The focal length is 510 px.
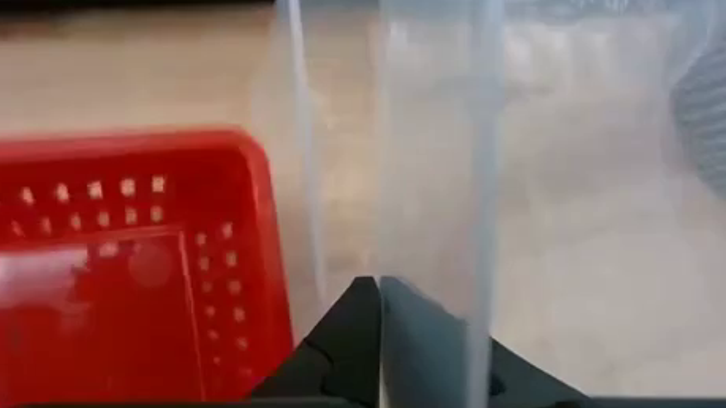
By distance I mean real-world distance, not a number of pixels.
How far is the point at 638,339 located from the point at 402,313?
0.669 ft

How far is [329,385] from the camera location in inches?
2.43

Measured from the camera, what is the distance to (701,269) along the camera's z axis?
10.59 inches

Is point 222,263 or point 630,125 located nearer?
point 222,263

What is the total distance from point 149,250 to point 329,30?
0.342ft

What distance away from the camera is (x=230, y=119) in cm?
17.5

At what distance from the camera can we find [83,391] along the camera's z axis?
143 millimetres

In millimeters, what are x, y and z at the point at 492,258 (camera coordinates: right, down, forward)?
(53, 23, 214)

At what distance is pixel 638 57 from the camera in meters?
0.27

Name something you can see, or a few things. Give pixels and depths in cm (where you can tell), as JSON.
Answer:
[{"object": "clear basket", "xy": [581, 158]}, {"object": "red basket", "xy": [60, 285], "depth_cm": 14.5}]

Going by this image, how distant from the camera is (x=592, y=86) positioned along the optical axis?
0.25 m

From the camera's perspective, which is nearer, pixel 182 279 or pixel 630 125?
pixel 182 279

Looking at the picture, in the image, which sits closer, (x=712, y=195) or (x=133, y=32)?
(x=133, y=32)

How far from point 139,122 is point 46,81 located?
0.03 m

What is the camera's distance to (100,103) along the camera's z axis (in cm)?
15.9

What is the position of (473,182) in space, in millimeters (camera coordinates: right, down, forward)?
(45, -9, 212)

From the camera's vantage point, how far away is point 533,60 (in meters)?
0.24

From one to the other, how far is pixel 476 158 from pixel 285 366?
162 mm
